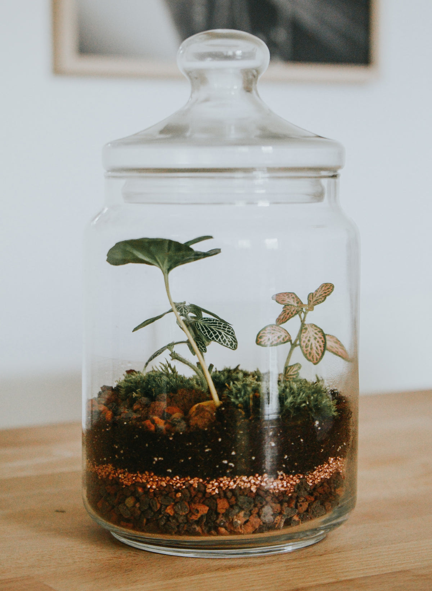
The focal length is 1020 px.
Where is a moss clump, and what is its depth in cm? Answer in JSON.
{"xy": [234, 389], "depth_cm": 42.4}
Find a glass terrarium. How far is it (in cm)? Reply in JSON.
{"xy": [221, 324], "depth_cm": 42.9}
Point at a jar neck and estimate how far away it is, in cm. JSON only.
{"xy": [225, 186], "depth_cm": 43.4}
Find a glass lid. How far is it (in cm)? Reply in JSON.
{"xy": [223, 117], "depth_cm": 44.0}
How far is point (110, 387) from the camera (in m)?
0.45
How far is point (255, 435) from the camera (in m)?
0.42
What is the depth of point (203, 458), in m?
0.42
